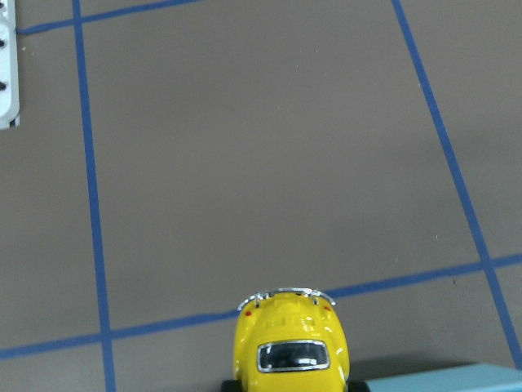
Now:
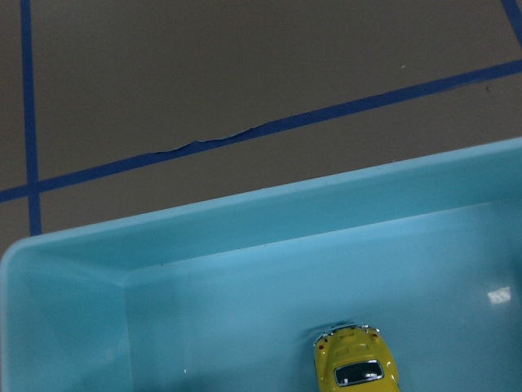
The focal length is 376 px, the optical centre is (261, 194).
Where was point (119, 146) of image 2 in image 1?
[178, 305]
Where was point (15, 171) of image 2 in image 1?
[90, 320]
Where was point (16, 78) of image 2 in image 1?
[86, 235]
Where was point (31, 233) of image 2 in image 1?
[106, 374]
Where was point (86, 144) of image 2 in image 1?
[150, 300]
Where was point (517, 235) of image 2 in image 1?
out of view
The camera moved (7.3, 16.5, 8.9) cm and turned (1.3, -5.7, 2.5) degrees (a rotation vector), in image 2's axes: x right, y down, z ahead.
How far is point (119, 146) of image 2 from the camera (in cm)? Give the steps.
Match in image 1: (178, 305)
Lens distortion: small
Corrected for the turn = (178, 305) rotated by (-1.3, 5.7, -2.5) degrees = (221, 315)
Parallax in y = 315 - 146 = 169 px
Pixels from centre = 315 - 194 = 121 px
Depth = (focal length * move down - pixels from centre * move ahead) / parallax = (376 * 16.5 - 121 * 8.9) / 169 = (6204 - 1076.9) / 169 = 5127.1 / 169 = 30.3 cm
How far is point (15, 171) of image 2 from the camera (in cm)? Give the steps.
Match in image 1: (90, 320)
Lens distortion: small
Corrected for the turn = (90, 320) rotated by (-1.3, 5.7, -2.5) degrees = (138, 331)
Parallax in y = 331 - 171 = 160 px
Pixels from centre = 331 - 194 = 137 px
Depth = (focal length * move down - pixels from centre * move ahead) / parallax = (376 * 16.5 - 137 * 8.9) / 160 = (6204 - 1219.3) / 160 = 4984.7 / 160 = 31.2 cm
